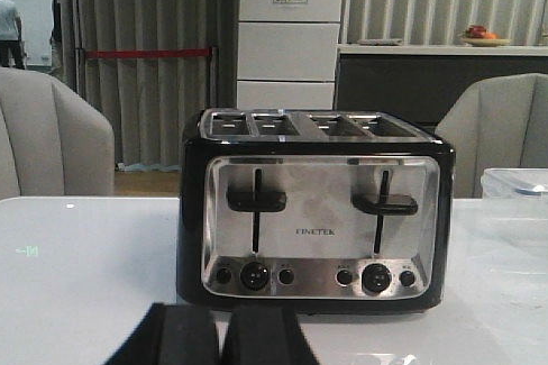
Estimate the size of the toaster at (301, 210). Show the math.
Real span ≈ 24.6 cm
Edges: (179, 206), (449, 217)
Apparent span = √((449 − 179)² + (217 − 206)²) = 270 px
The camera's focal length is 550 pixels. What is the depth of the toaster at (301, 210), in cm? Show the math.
Distance from the camera = focal length × real span / apparent span = 550 × 24.6 / 270 = 50.1 cm
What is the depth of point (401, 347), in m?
0.49
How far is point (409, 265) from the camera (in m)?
0.52
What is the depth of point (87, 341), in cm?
49.5
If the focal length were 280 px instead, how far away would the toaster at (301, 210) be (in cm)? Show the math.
Distance from the camera = focal length × real span / apparent span = 280 × 24.6 / 270 = 25.5 cm
